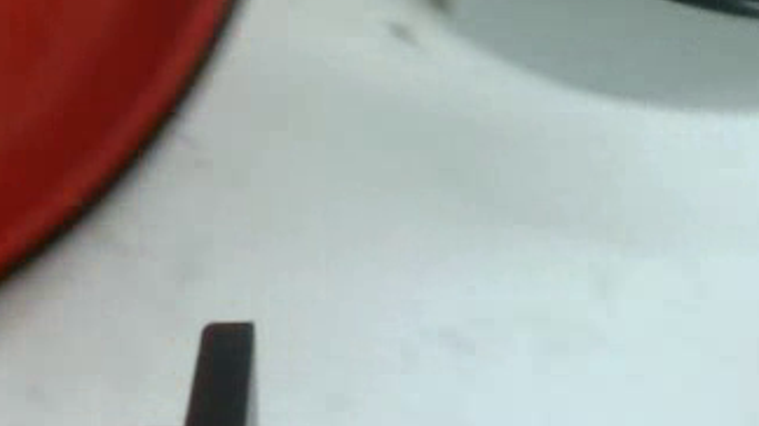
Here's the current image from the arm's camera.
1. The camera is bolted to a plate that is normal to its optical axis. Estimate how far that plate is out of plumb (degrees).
78
